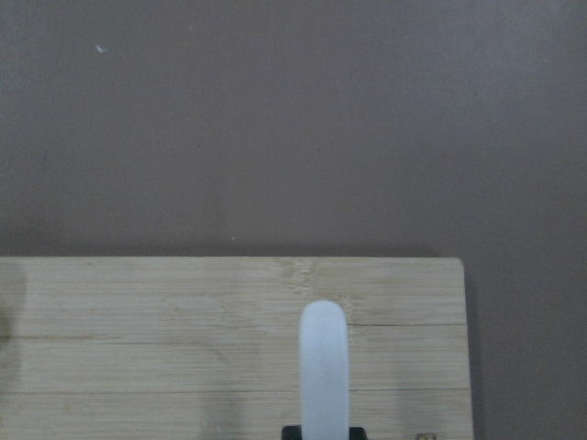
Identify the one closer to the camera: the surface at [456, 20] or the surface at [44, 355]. The surface at [456, 20] and the surface at [44, 355] differ in depth, and the closer of them is the surface at [44, 355].
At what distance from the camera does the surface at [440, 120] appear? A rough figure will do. The estimated depth of the surface at [440, 120] from the camera is 25 cm.
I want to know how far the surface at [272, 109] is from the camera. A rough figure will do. The surface at [272, 109] is at a depth of 25 cm.
